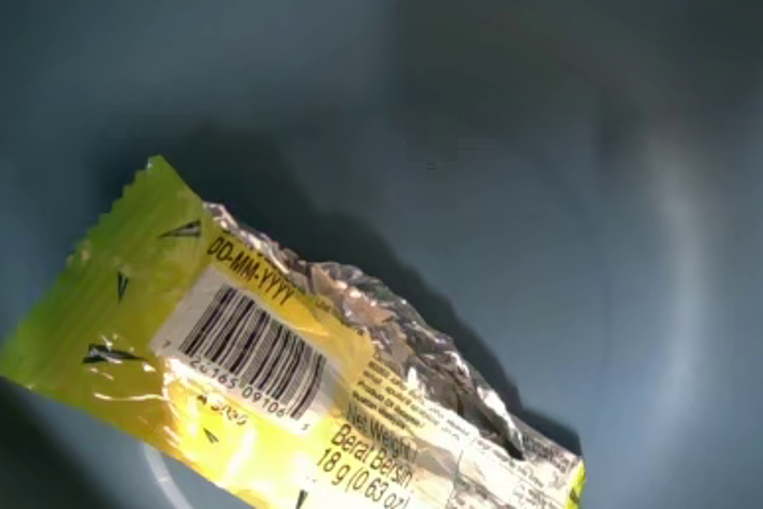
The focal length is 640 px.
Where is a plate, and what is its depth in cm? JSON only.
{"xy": [653, 212], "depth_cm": 15.3}
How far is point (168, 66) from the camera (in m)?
0.105
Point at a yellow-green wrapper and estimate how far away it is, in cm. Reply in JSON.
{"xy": [294, 446], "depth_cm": 11.6}
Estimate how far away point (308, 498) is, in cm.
12.0
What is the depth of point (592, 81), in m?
0.138
